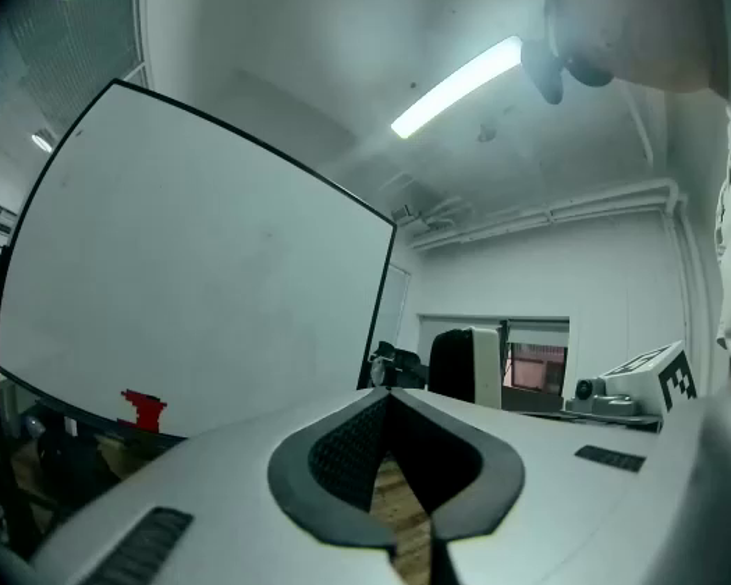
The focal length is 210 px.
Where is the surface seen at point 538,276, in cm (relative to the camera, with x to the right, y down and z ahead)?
(183.6, -15.5, 181.7)

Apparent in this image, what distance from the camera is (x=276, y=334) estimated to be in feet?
1.91

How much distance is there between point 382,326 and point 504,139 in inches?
104.56

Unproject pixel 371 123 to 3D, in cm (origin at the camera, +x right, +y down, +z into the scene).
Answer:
(2.7, -200.2, 206.4)

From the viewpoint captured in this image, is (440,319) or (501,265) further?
(440,319)

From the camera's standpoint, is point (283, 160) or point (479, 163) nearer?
point (283, 160)

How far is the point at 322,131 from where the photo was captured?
2305 millimetres

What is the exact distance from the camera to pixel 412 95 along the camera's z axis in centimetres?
161.9

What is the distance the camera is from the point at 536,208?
1.60 meters

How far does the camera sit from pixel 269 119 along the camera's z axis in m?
1.99

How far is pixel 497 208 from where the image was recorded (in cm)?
221.9

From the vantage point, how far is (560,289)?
160.7 cm

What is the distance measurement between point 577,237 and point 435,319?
2.05 metres

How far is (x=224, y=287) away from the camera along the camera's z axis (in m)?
0.51

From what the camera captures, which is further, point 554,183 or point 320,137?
point 320,137

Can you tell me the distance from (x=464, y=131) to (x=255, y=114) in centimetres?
237.9

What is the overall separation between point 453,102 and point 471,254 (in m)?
1.92

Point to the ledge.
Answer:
(74,407)
